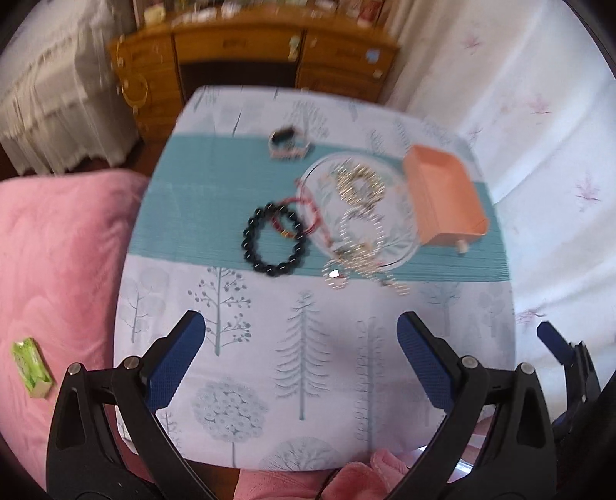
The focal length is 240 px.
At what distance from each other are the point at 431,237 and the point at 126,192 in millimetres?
631

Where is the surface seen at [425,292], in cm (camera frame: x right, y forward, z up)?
(18.3, 30.1, -7.1)

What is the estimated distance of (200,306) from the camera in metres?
0.251

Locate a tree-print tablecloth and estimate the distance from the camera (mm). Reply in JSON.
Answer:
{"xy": [300, 346], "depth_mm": 252}

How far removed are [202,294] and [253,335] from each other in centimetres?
7.7

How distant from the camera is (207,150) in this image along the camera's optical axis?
13.30 inches

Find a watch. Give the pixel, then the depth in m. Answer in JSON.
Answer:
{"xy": [287, 142], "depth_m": 0.364}

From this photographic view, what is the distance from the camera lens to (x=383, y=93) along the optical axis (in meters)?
0.812

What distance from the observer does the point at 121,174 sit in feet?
1.458

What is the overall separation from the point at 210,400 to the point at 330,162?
377 mm

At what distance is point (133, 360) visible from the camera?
61mm

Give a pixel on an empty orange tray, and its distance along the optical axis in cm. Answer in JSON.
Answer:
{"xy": [443, 200], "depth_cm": 37.6}

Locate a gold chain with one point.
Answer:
[360, 185]

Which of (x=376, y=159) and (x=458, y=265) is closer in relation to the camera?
(x=458, y=265)

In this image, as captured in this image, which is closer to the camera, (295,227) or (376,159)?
(295,227)

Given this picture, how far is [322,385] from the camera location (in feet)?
0.777

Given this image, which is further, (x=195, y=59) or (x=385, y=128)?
(x=195, y=59)

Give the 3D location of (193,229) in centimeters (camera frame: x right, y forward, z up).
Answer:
(-13.8, 28.6, 1.7)

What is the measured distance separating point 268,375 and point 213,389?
68 mm

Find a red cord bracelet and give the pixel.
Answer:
[304, 215]

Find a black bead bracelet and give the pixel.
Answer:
(274, 240)

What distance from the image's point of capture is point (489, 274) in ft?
1.104

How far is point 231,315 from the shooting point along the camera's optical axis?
25.4cm
